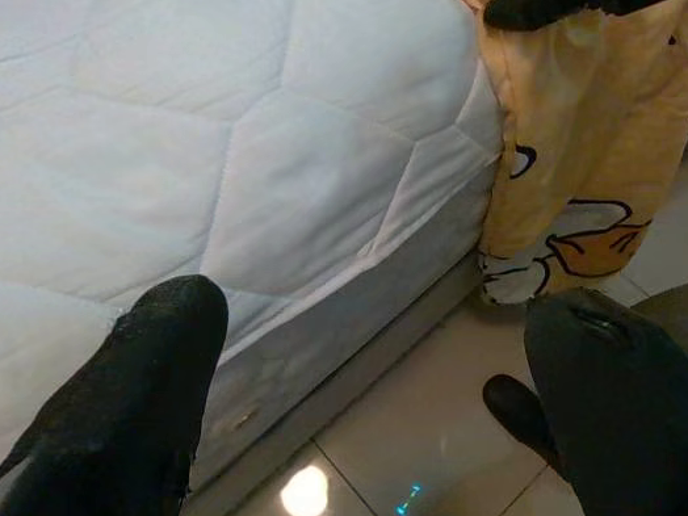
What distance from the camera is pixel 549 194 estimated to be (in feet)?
1.50

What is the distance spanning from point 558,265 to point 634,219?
100 mm

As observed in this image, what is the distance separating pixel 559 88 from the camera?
361 mm

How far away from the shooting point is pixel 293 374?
42.1 centimetres

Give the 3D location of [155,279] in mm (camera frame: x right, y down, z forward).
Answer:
(-95, 11, 270)

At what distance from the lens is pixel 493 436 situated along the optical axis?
30.30 inches

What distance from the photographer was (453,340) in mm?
822

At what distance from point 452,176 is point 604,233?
0.33m

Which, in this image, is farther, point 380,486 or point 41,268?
point 380,486

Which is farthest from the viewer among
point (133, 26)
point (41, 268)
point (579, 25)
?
point (579, 25)

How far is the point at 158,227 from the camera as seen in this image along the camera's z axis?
27.0cm

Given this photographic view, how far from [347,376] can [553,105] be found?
347 mm

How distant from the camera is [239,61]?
29.2 centimetres

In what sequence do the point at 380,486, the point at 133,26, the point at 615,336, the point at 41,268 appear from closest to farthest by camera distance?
the point at 615,336 → the point at 41,268 → the point at 133,26 → the point at 380,486

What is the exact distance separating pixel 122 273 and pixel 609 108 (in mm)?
371

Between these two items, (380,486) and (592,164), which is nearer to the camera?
(592,164)

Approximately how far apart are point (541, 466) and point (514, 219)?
0.45 metres

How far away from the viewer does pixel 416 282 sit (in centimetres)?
49.3

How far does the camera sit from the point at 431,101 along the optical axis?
32.9 centimetres

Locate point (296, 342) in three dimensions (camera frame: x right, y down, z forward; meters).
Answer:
(-0.033, 0.059, 0.375)

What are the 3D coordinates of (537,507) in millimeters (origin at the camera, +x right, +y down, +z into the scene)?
(263, 339, 734)

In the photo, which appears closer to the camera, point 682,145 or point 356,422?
point 682,145

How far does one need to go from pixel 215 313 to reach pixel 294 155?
20.8cm
